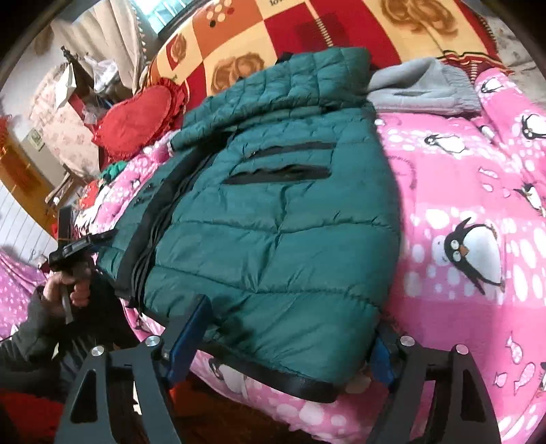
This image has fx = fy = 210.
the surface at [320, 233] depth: 12.4 cm
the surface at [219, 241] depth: 16.2 cm
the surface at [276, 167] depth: 19.4 cm
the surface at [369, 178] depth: 13.6 cm
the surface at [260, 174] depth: 19.9 cm
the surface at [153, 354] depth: 6.4 cm
